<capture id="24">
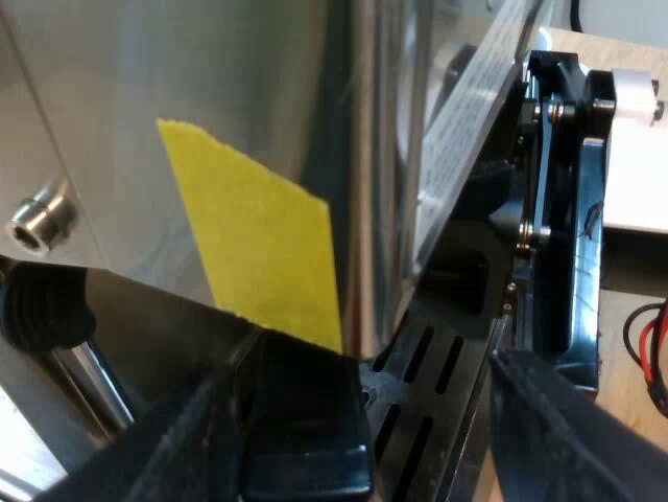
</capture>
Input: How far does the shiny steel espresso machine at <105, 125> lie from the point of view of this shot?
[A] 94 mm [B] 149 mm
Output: A
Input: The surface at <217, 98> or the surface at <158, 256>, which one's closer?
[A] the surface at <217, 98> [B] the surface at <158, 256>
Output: A
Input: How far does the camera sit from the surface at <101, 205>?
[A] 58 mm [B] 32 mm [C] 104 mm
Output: C
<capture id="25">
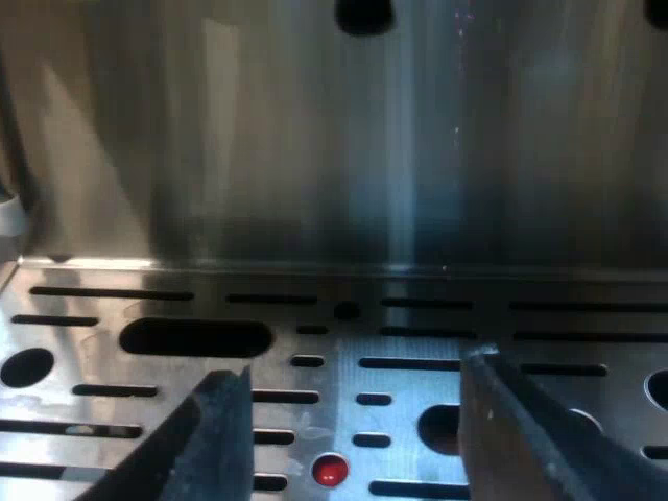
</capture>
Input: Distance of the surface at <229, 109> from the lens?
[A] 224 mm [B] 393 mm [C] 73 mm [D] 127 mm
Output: A
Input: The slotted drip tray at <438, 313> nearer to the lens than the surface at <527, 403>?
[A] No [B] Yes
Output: A
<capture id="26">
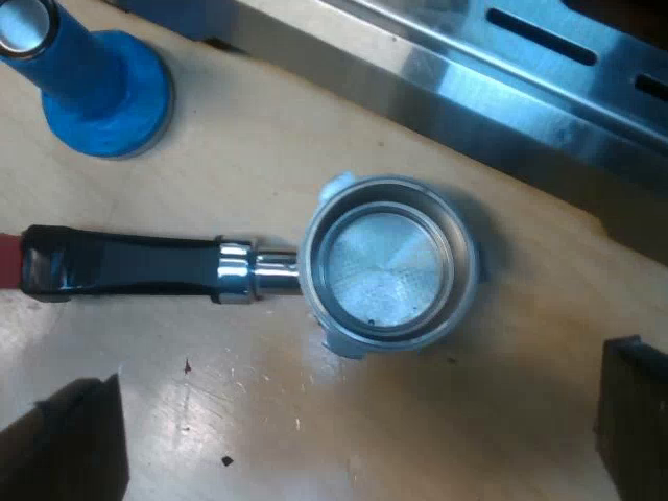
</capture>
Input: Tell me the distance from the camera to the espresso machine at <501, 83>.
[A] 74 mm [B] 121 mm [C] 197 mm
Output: C
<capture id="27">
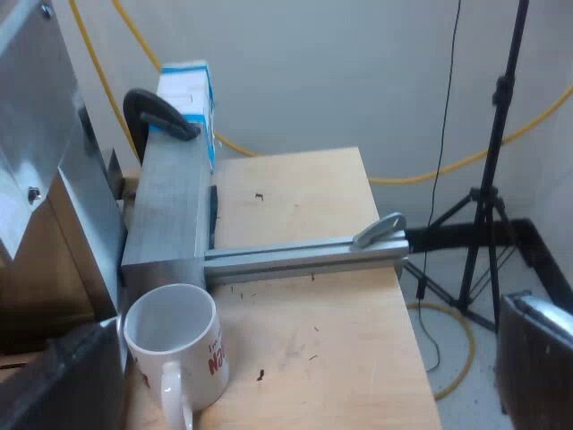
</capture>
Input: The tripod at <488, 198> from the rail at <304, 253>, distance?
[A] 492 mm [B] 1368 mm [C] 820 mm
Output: C
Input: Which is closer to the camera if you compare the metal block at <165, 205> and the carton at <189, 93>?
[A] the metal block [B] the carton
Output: A
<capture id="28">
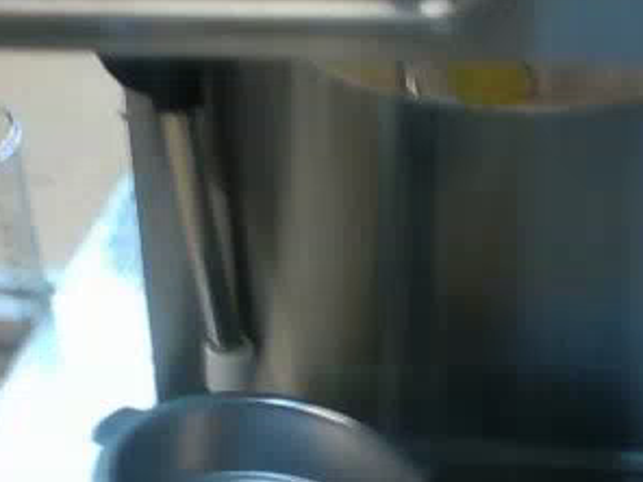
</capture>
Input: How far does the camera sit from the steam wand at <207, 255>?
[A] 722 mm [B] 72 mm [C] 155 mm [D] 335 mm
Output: D
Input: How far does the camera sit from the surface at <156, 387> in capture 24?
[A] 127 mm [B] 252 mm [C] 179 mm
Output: B
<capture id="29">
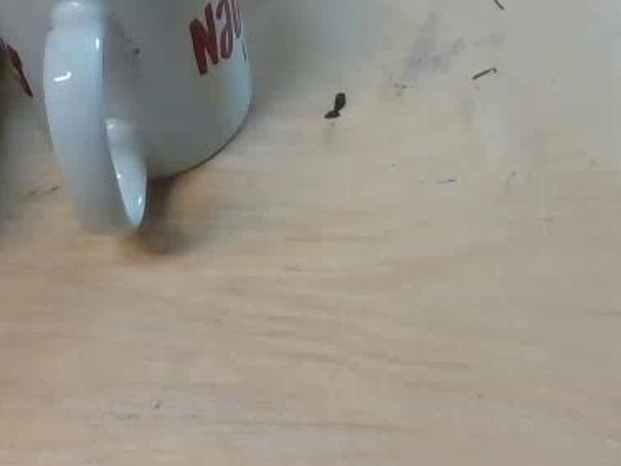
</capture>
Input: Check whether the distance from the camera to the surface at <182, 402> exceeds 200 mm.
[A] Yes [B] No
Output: A
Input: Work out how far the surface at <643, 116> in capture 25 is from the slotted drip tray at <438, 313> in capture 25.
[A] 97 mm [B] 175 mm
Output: A
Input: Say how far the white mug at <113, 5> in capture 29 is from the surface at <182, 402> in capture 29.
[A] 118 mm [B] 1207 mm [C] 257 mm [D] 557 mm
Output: A
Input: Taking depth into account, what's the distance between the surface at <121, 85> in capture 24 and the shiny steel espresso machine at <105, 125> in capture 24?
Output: 9 mm.
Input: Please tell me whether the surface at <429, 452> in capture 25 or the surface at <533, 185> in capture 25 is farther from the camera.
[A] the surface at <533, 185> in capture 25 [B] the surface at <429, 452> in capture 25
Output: A
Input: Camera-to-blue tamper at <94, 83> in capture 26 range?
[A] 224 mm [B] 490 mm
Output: A
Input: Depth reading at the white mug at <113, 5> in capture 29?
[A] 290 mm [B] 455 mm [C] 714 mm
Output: A
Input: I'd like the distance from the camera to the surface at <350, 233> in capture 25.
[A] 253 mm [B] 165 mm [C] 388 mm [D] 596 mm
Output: A
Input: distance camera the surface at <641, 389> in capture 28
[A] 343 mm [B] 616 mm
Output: A
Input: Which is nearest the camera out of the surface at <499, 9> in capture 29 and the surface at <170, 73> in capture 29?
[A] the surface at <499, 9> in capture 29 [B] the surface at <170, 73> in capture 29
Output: B
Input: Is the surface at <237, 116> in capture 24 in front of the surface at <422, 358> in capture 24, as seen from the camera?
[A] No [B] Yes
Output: B
